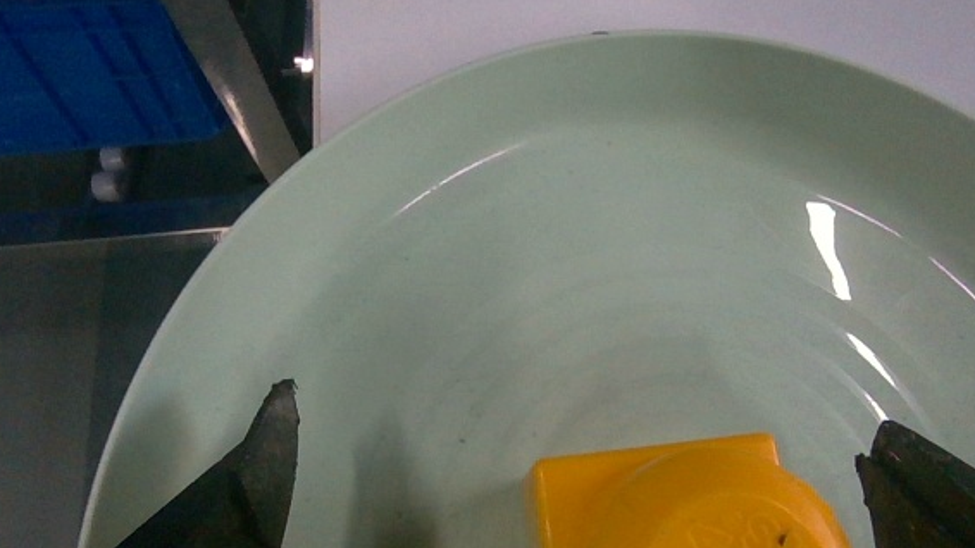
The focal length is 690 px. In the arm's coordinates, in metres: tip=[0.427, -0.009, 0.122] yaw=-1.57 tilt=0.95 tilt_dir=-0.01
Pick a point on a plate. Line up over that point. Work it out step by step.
Plate: at (629, 238)
Spot straight below the gripper: (573, 460)
Offset right in the image ~ 0.016 m
Offset up in the image ~ 0.049 m
Image right, in the arm's axes = (cos(yaw), sin(yaw)) = (cos(-1.57), sin(-1.57)) = (0.001, -1.000)
Image up, in the arm's axes = (-sin(yaw), cos(yaw)) = (1.000, 0.001)
Move = offset right * image right + offset up * image up = 0.016 * (0.001, -1.000) + 0.049 * (1.000, 0.001) = (0.049, -0.016) m
Target = tip + move = (0.427, -0.009) + (0.049, -0.016) = (0.476, -0.025) m
Length of the move = sqrt(0.049**2 + (-0.016)**2) = 0.052 m
Already lined up (within 0.02 m)? 0.052 >= 0.02, so no
